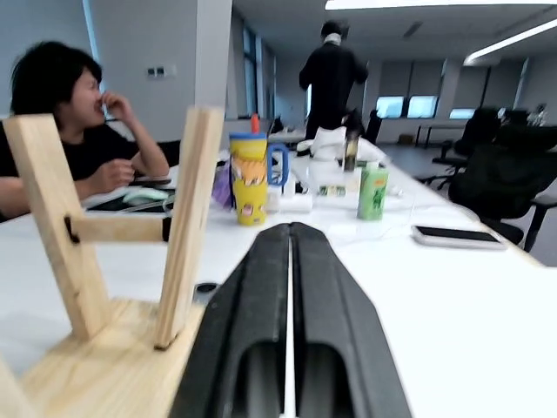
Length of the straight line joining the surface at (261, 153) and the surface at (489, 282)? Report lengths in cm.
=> About 46.5 cm.
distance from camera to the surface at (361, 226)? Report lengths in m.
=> I'd say 0.616 m.
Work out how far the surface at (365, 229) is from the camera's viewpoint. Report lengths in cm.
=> Maybe 59.9 cm.
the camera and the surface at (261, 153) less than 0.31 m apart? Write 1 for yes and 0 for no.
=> 0
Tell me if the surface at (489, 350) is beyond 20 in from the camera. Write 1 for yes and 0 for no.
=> 0
